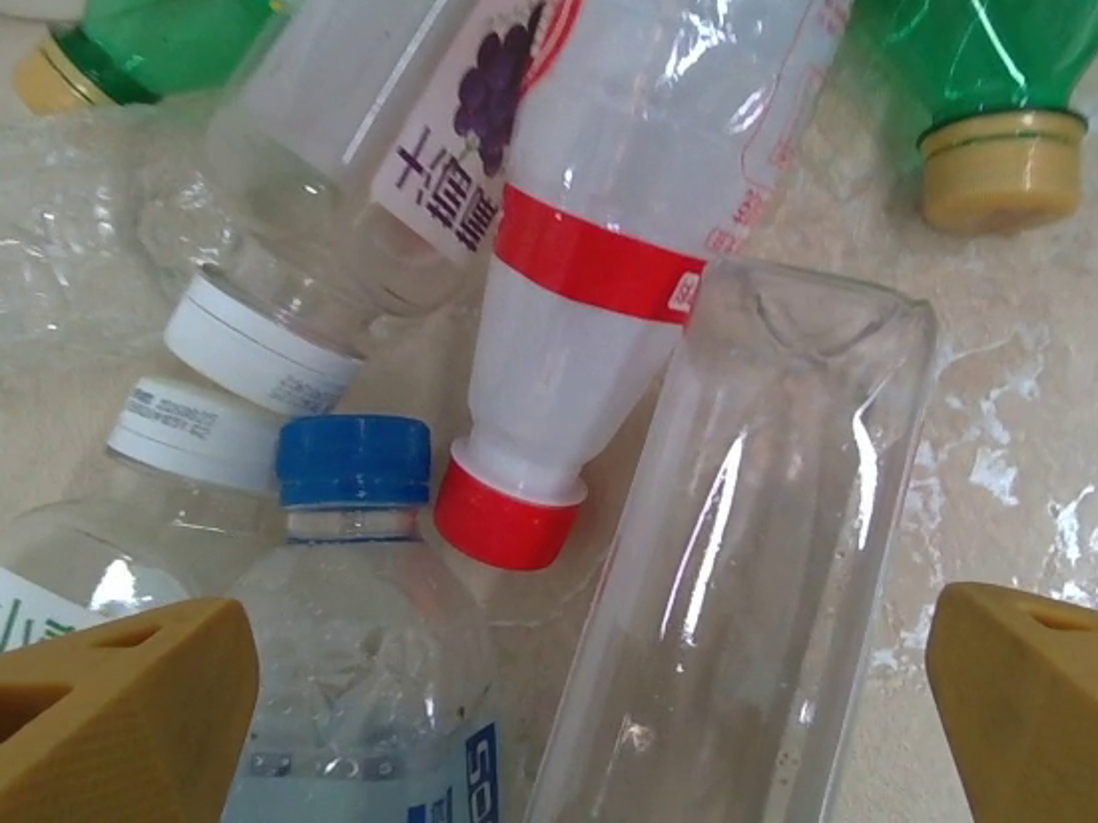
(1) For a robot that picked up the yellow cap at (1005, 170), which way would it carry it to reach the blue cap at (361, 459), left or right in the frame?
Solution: left
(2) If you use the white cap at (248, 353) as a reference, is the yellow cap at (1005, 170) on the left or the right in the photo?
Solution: right
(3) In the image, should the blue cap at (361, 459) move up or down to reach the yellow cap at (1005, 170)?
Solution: up
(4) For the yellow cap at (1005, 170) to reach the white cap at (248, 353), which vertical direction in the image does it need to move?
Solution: down
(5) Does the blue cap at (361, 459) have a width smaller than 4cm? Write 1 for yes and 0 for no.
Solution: 1
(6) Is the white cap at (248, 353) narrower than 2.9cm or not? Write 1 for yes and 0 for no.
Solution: 1
